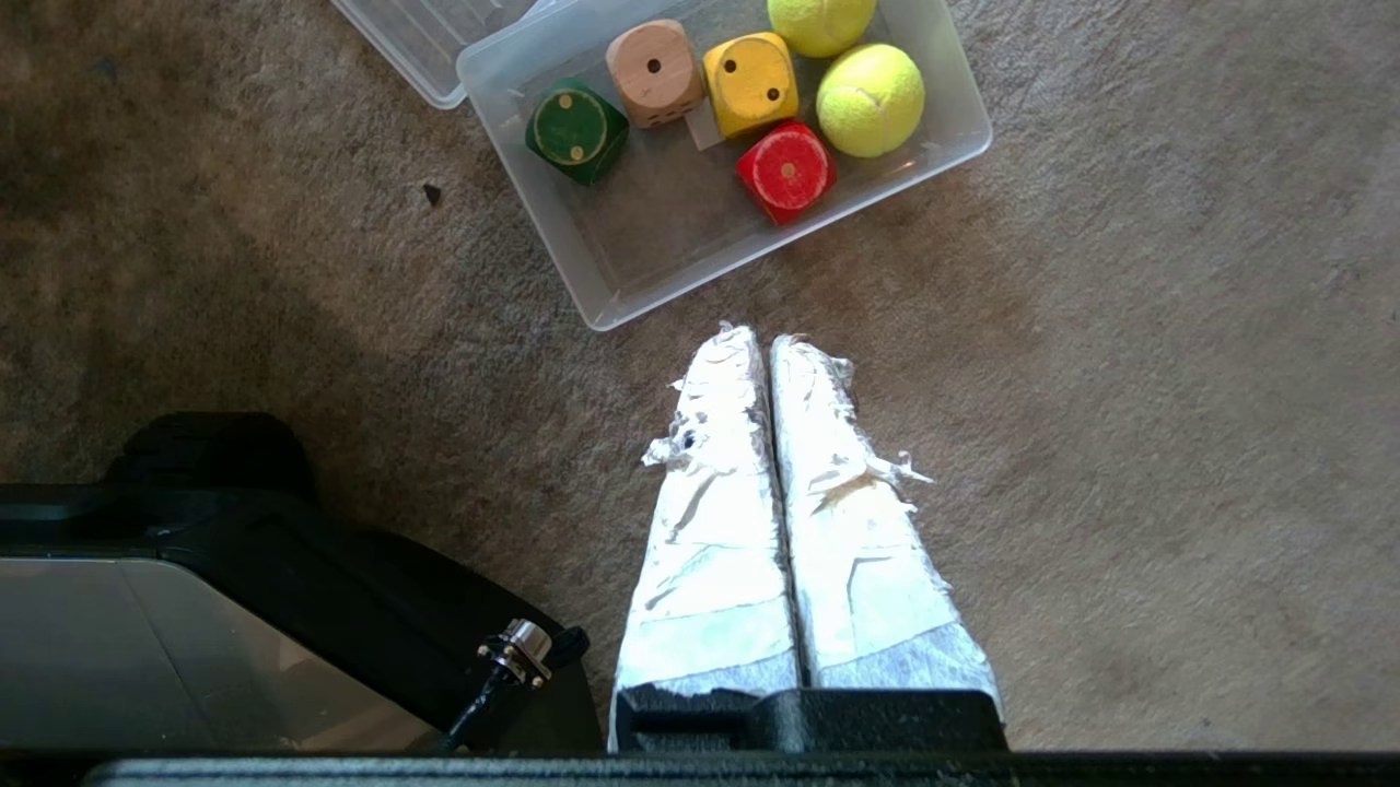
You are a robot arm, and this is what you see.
Horizontal position check: is the red die @ column 790, row 165 right or left of the green die @ column 575, row 134 in the image?
right
Quick one: the red die @ column 790, row 165 wider than 9 centimetres? Write 1 for yes and 0 for no.
0
What 3D move in camera directions (left/right, up/down, forward/back) takes the red die @ column 790, row 165 to the position of the yellow die @ column 750, row 78? Measure in cm. Round it. Positive means right and down and forward.
-3, -5, -1
Fingers open to 10 centimetres. Is the green die @ column 575, row 134 too wide for them? Write 1 for yes and 0 for no.
0
